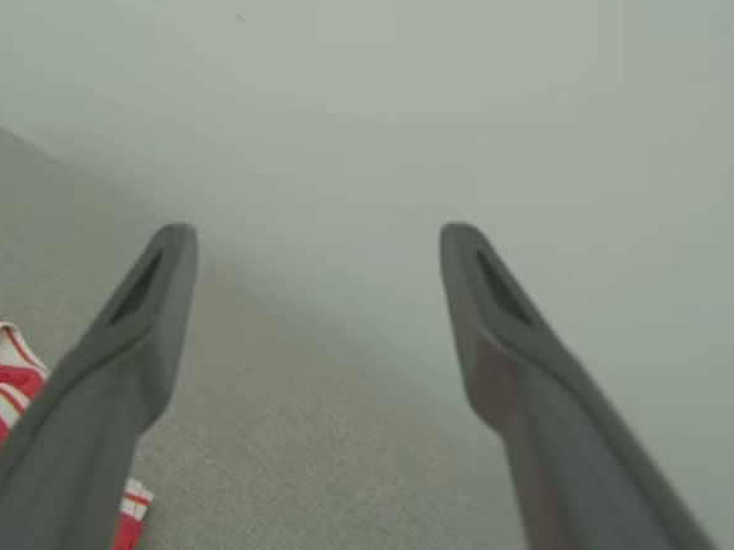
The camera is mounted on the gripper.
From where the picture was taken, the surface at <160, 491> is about thirty-one centimetres away.
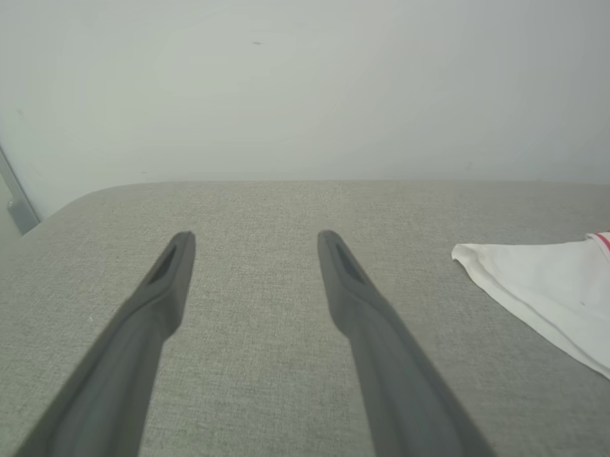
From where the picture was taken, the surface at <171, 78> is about fifty-two centimetres away.
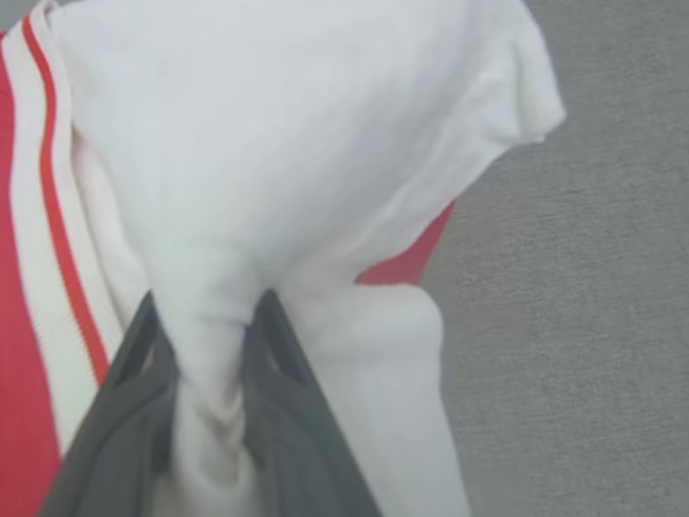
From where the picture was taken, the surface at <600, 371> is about twenty-six centimetres away.
